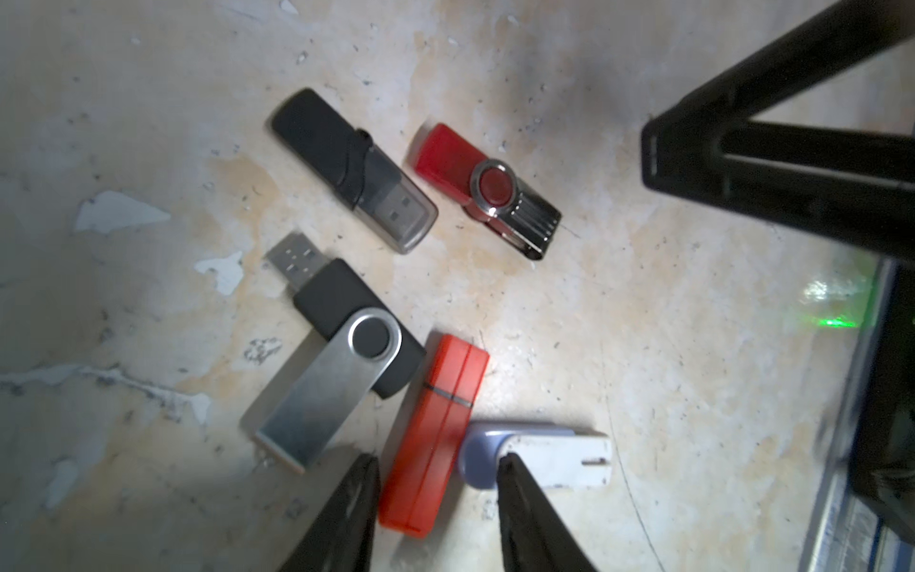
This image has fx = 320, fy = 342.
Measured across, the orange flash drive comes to 16 mm.
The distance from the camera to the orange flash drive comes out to 91 mm.
